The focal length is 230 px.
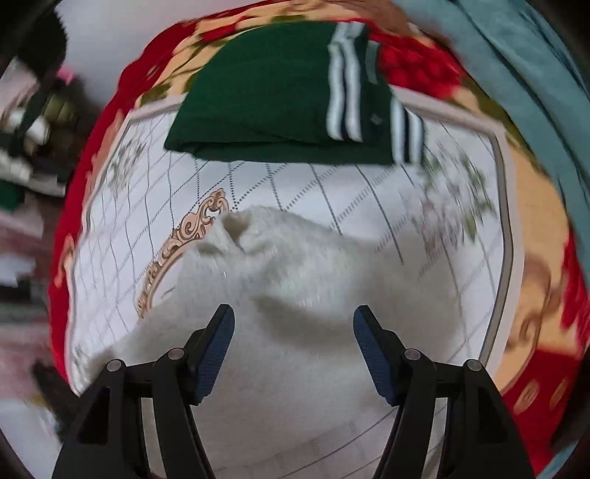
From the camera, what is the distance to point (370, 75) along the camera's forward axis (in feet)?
0.60

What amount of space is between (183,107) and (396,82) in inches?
12.25

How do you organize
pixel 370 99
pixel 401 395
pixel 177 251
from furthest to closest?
pixel 177 251 > pixel 370 99 > pixel 401 395

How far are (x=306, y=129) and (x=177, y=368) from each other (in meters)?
0.23

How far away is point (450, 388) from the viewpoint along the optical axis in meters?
0.06

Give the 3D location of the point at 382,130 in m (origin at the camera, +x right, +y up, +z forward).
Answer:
(0.093, 0.124, 0.200)

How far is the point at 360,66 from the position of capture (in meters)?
0.18

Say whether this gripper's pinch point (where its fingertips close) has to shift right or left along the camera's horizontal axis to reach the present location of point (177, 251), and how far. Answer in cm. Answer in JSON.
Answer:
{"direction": "left", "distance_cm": 15.2}

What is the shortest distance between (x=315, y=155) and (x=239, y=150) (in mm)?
98

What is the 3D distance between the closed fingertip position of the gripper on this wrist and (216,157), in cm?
24.3

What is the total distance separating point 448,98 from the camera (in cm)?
21.3

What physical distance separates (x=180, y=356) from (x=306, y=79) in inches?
10.53

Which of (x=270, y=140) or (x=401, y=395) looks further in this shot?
(x=270, y=140)

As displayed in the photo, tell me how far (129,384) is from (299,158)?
254 mm

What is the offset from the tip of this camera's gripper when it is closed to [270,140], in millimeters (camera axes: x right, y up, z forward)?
(-27, 164, 114)

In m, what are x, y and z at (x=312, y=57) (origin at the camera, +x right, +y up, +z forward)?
(0.023, 0.225, 0.195)

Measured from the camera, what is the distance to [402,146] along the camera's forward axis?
19.8cm

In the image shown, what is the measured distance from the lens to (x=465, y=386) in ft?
0.17

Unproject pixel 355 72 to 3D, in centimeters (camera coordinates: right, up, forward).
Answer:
(6.7, 19.0, 18.2)

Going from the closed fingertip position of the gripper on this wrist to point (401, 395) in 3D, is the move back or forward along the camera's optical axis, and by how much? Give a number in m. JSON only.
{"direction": "back", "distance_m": 0.070}

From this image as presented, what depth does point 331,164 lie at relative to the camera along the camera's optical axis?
23.9 centimetres

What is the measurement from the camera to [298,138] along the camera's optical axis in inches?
8.88

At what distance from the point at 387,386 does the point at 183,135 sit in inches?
13.37

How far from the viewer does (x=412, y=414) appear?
0.04m

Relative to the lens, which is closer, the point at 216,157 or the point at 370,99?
the point at 370,99

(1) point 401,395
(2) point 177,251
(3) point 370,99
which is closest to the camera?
(1) point 401,395
